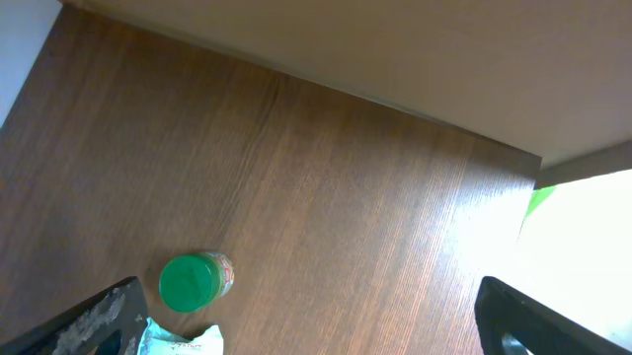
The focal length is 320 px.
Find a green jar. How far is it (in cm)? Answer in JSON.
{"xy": [198, 274], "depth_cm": 37.3}
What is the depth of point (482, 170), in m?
0.452
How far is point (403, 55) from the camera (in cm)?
35.1
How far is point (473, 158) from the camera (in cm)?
45.5
